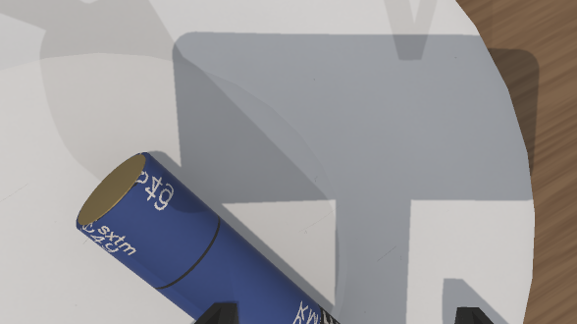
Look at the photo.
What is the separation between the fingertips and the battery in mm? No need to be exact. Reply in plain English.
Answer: 26 mm from the fingertips.
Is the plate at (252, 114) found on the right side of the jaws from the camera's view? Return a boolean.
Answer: false
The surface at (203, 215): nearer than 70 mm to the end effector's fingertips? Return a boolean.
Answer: true
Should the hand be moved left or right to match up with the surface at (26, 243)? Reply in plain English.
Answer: Left for the surface at (26, 243).
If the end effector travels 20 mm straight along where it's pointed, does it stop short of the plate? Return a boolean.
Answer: true
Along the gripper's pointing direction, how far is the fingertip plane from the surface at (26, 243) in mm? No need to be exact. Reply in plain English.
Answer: Approximately 9 mm.
